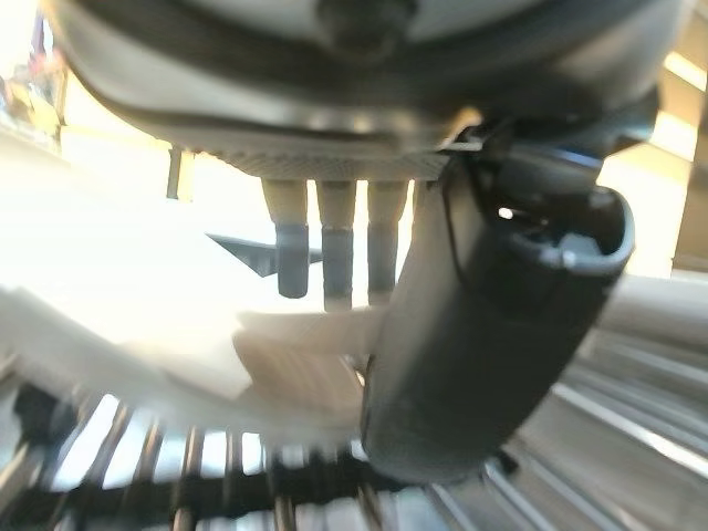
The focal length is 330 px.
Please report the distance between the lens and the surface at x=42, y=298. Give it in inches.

About 3.7 inches.

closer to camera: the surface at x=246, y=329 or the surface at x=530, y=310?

the surface at x=530, y=310

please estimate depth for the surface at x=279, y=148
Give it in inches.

Close to 2.5 inches.

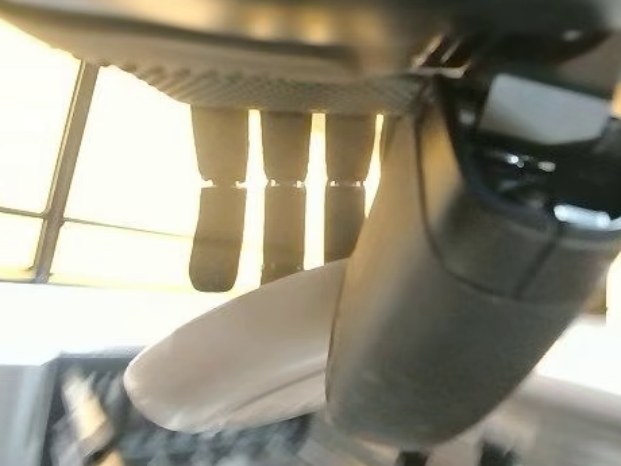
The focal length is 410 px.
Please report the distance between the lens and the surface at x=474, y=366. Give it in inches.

About 2.8 inches.

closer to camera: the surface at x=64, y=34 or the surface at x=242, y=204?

the surface at x=64, y=34

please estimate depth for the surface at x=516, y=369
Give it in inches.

Close to 2.8 inches.

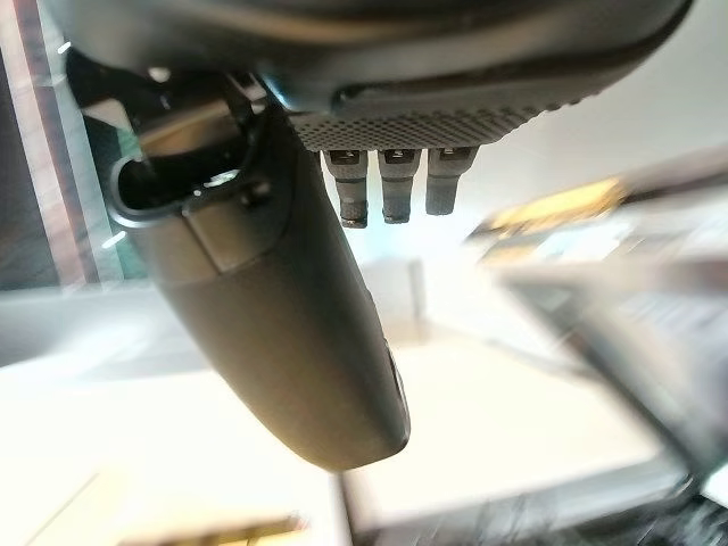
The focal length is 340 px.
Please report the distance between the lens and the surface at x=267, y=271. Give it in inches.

About 2.5 inches.

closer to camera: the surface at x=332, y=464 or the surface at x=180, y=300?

the surface at x=180, y=300

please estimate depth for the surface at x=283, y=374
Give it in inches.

Close to 3.1 inches.

